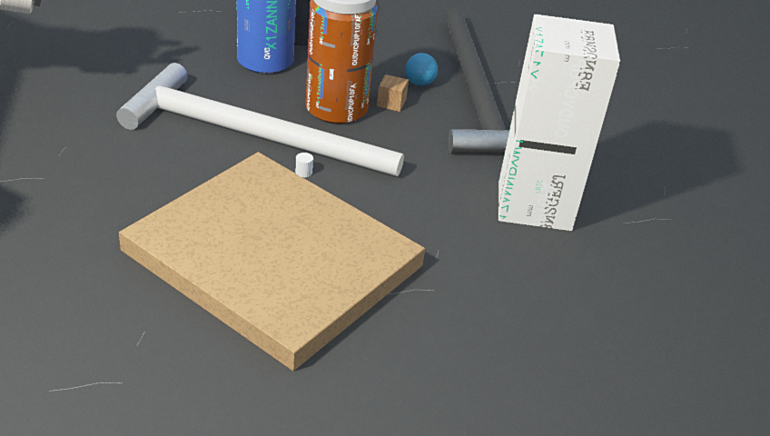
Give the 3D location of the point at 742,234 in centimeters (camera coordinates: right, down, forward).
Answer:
(37.6, 1.8, 98.6)

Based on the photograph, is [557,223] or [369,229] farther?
[557,223]

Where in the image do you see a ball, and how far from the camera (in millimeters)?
(421, 69), 1133 millimeters

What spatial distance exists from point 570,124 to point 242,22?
1.427 ft

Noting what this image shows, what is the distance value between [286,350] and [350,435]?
3.55 inches

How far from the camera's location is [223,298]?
80.9 centimetres

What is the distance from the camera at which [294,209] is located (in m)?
0.91

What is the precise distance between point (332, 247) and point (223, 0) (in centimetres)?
55.5

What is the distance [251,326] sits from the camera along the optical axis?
793 millimetres

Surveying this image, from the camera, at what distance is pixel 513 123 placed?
949 mm

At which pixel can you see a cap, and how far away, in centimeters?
[304, 164], 98.3 centimeters

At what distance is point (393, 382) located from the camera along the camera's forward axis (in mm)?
784

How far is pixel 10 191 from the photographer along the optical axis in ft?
3.06

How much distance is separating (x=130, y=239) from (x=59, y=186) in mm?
138

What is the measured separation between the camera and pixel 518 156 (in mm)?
914

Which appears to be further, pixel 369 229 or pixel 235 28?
pixel 235 28

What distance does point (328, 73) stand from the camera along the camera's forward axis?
103.2 cm

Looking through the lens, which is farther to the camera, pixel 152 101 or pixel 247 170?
pixel 152 101

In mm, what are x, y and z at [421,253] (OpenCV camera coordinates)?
(35, 34, 886)
